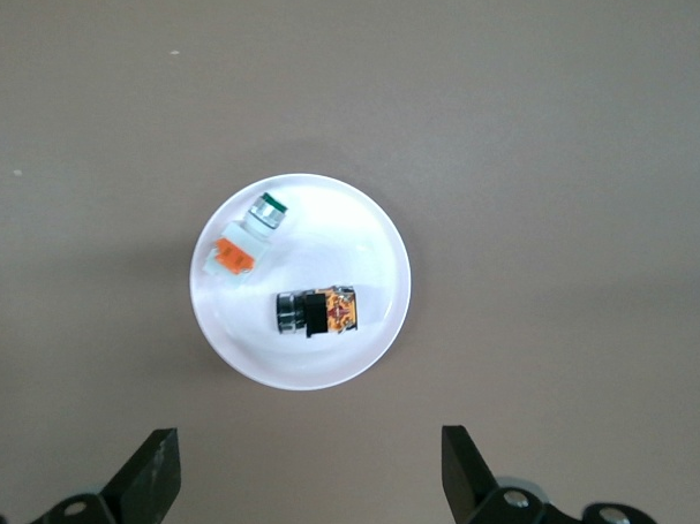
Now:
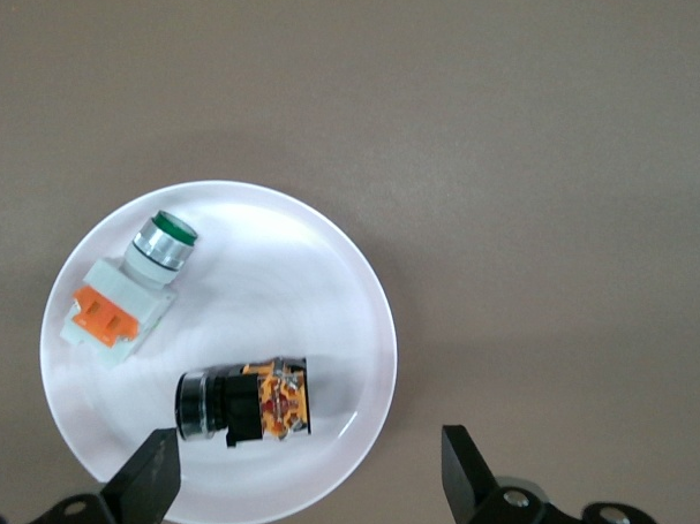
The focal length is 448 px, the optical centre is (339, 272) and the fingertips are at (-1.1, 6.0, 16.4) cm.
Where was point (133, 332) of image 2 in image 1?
[250, 266]
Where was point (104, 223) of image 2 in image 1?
[231, 200]
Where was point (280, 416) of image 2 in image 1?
[339, 319]
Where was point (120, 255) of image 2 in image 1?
[240, 219]
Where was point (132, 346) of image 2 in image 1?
[247, 275]
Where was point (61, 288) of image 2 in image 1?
[205, 239]
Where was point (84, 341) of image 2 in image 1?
[219, 272]
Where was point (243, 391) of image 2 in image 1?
[317, 303]
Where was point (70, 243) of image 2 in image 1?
[204, 212]
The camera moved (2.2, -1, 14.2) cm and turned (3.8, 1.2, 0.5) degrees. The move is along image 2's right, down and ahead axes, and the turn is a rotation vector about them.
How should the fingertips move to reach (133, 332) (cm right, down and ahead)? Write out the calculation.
Same point in image 1: (250, 266)
Lens distortion: small
With the camera's turn undone = (250, 266) rotated by (-3.8, -1.2, -0.5) degrees = (240, 297)
Shift in x = 240 - 133 = 107 px
Pixels from centre = 240 - 339 = -99 px
Depth = (focal length × move right - pixels from centre × move ahead) / shift = (448 × 2.2 - (-99) × 14.2) / 107 = (985.6 - (-1405.8)) / 107 = 2391.4 / 107 = 22.3 cm
Right of the camera = (x - centre x) × depth / focal length = (133 - 339) × 22.3 / 448 = -10.3 cm
Down from the camera = (y - centre y) × depth / focal length = (332 - 272) × 22.3 / 448 = 3.0 cm
Offset = (right, down, depth) - fingertips = (-10.3, 3.0, 22.3) - (-1.1, 6.0, 16.4) = (-9.2, -3.0, 5.9) cm
Would the fingertips close on that exact spot? no
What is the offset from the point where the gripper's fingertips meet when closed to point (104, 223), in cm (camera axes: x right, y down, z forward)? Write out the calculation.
Same point in image 1: (231, 200)
Lens distortion: small
With the camera's turn undone = (231, 200) rotated by (-3.8, -1.2, -0.5) degrees = (221, 231)
Shift in x = 221 - 104 = 117 px
Pixels from centre = 221 - 339 = -118 px
Depth = (focal length × move right - pixels from centre × move ahead) / shift = (448 × 2.2 - (-118) × 14.2) / 117 = (985.6 - (-1675.6)) / 117 = 2661.2 / 117 = 22.7 cm
Right of the camera = (x - centre x) × depth / focal length = (104 - 339) × 22.7 / 448 = -11.9 cm
Down from the camera = (y - centre y) × depth / focal length = (223 - 272) × 22.7 / 448 = -2.5 cm
Offset = (right, down, depth) - fingertips = (-11.9, -2.5, 22.7) - (-1.1, 6.0, 16.4) = (-10.8, -8.5, 6.3) cm
Would the fingertips close on that exact spot? no
